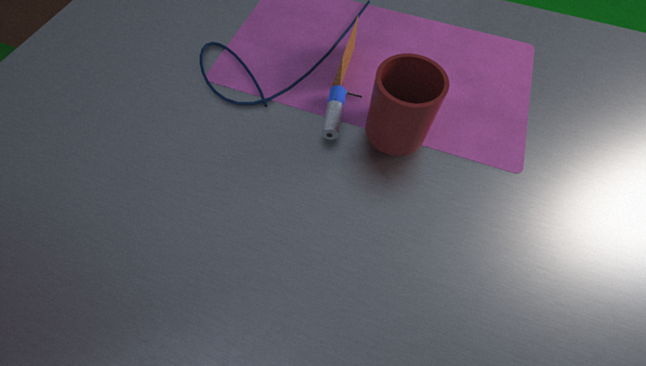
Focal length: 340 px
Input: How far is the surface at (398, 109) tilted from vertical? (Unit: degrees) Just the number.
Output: 0
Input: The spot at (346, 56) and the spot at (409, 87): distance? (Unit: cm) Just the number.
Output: 9.6
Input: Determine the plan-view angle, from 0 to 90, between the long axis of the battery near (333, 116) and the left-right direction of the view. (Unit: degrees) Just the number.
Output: 80
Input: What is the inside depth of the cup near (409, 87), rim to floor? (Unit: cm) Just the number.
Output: 7.8
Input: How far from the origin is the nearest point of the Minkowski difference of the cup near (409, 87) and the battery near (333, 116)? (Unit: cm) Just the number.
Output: 3.0
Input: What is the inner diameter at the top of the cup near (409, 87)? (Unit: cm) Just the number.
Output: 6.5
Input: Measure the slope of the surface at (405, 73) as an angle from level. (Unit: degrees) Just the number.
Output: 90
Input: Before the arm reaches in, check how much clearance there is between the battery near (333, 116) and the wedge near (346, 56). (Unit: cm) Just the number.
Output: 1.4
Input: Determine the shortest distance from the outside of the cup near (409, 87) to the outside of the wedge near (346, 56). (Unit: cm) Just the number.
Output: 5.8
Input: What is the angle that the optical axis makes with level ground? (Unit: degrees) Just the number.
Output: 62
